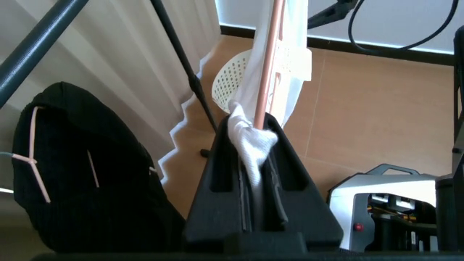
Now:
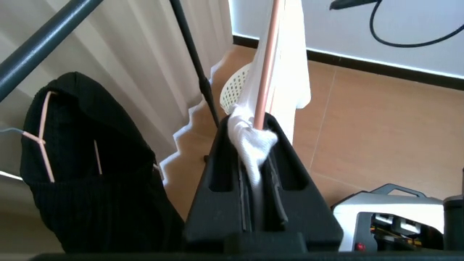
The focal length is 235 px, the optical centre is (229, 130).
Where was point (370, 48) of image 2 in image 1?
[358, 30]
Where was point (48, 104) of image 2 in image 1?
[36, 121]
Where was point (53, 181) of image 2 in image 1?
[49, 201]
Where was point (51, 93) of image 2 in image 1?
[37, 108]
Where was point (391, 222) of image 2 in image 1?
[386, 200]
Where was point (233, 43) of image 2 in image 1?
[221, 34]
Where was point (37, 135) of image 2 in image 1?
[27, 155]
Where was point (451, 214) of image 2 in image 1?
[442, 192]
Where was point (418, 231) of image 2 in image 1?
[413, 207]
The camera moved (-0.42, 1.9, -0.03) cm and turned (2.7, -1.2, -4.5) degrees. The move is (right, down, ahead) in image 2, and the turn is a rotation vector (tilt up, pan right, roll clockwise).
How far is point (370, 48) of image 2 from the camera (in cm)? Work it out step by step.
Match in image 1: (358, 30)
Lens distortion: small
Without the rotation = (358, 30) rotated by (-2.7, 1.2, 4.5) degrees = (369, 52)
Disparity in y = 52 - 48 = 4 px, too small to triangulate
Estimated depth ≈ 130.1 cm
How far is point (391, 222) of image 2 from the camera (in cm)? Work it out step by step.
Match in image 1: (386, 200)
Lens distortion: small
Without the rotation = (386, 200) rotated by (-2.7, 1.2, 4.5) degrees = (389, 226)
Disparity in y = 226 - 222 = 4 px, too small to triangulate
Estimated depth ≈ 94.3 cm
